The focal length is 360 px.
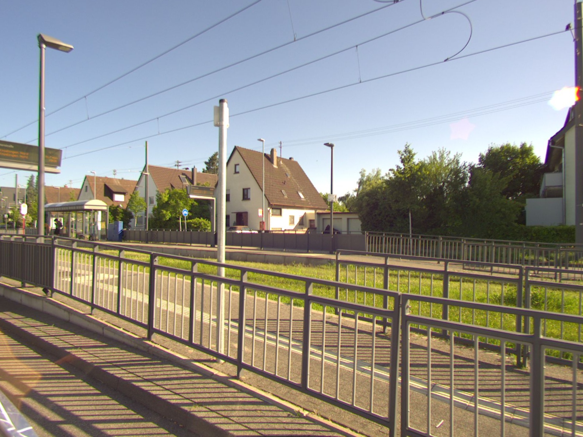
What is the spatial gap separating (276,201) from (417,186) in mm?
20551

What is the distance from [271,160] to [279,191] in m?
5.31

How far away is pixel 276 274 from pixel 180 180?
47.1 m

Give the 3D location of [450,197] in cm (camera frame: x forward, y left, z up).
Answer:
(2158, -931, 122)

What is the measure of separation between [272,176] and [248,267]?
30.0m

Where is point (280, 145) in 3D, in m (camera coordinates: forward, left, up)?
(45.53, 1.47, 8.87)

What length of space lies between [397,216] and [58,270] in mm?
21145

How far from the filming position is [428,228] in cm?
2398

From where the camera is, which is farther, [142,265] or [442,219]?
[442,219]

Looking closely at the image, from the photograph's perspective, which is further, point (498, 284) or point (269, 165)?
point (269, 165)

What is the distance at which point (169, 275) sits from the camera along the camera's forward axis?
1020cm

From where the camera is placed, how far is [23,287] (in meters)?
6.67

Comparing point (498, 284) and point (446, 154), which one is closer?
point (498, 284)

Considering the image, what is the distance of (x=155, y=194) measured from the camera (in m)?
49.2

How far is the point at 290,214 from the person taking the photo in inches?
1581

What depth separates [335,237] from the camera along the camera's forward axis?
15623mm

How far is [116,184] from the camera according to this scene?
65.7 meters

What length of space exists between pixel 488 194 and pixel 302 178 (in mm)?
28991

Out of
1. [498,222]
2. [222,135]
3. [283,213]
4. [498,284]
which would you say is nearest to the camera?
[222,135]

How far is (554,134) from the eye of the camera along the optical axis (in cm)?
2289

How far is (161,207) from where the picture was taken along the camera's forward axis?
39.5 m

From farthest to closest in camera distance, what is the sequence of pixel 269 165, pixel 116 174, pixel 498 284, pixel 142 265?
pixel 116 174 → pixel 269 165 → pixel 142 265 → pixel 498 284

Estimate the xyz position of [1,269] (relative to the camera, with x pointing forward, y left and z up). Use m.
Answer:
(7.31, 5.94, -1.02)
